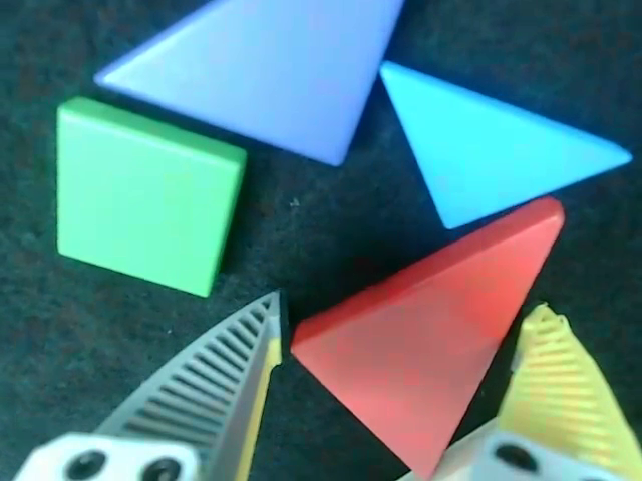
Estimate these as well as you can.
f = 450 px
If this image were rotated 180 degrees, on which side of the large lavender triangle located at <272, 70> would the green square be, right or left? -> right
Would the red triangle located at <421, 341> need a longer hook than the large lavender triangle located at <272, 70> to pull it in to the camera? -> yes
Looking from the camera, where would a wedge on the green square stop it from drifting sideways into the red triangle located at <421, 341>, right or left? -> right
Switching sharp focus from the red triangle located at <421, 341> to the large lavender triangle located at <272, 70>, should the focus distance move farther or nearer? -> nearer
